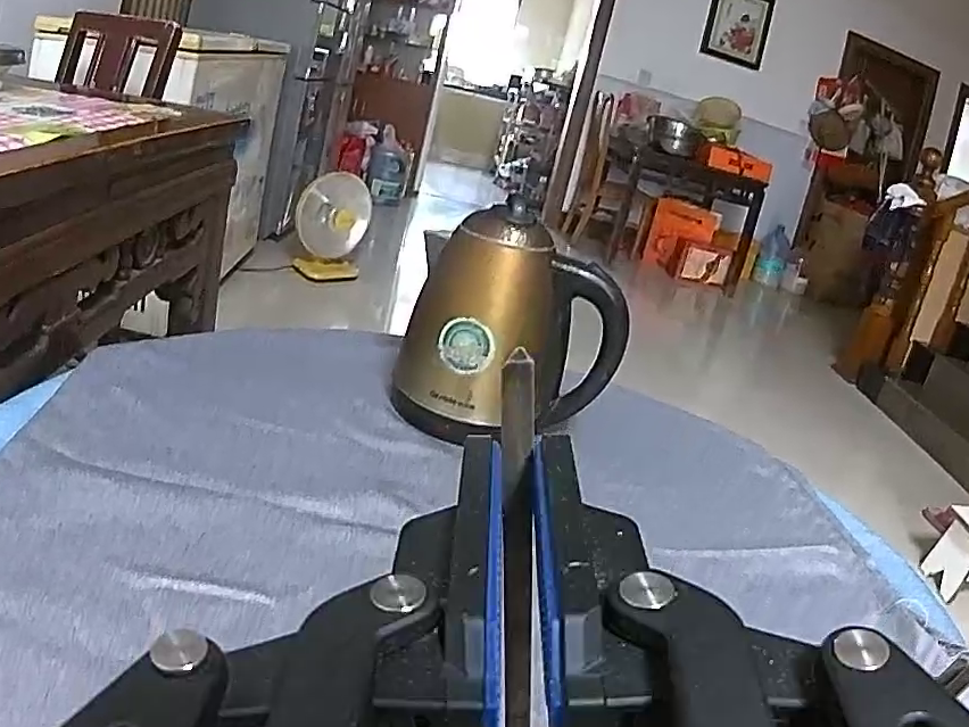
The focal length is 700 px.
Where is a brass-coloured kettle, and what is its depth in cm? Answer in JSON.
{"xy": [496, 292], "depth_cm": 62.4}
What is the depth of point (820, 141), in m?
4.677
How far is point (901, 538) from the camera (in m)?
1.732
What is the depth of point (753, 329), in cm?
354.2
